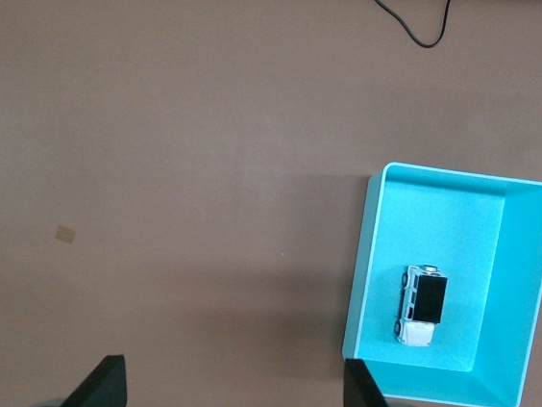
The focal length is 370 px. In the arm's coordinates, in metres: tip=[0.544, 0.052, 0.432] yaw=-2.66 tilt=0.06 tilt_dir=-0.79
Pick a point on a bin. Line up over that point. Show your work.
Bin: pixel (357, 289)
Where the gripper would land: (258, 254)
Offset right in the image ≈ 0.147 m
Offset up in the image ≈ -0.046 m
Image right, in the arm's axes = (cos(yaw), sin(yaw)) = (cos(-2.66), sin(-2.66)) = (-0.886, -0.463)
Image up, in the arm's axes = (-sin(yaw), cos(yaw)) = (0.463, -0.886)
Move = offset right × image right + offset up × image up = 0.147 × (-0.886, -0.463) + (-0.046) × (0.463, -0.886) = (-0.152, -0.027) m
Goal = tip + move = (0.544, 0.052) + (-0.152, -0.027) = (0.392, 0.025) m
Length of the move = √((-0.152)² + (-0.027)²) = 0.154 m
Lined up before the move (within 0.02 m)? 0.154 ≥ 0.02, so no
